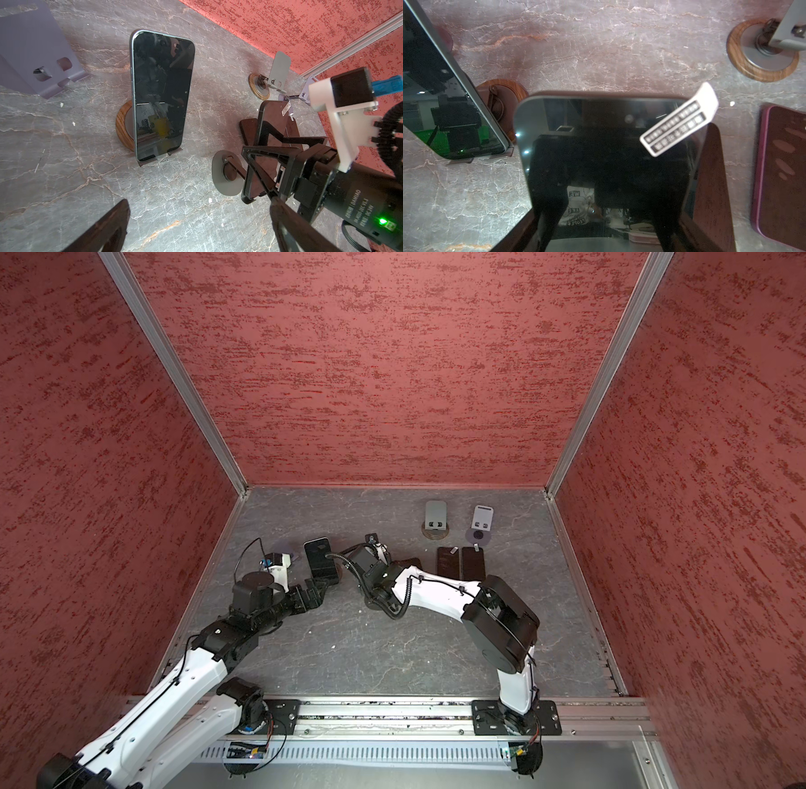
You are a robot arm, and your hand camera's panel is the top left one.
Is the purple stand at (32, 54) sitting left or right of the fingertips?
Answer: Going by the photo, left.
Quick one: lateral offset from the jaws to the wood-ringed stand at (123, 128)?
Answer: Roughly 11.1 centimetres to the left.
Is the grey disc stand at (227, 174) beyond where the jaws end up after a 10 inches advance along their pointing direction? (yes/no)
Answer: no
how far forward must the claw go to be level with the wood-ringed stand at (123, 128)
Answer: 12.6 centimetres from the fingertips.
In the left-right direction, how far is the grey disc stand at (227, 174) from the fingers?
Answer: Something like 5.6 centimetres to the right.
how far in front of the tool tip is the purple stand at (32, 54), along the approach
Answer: Close to 11.2 centimetres.
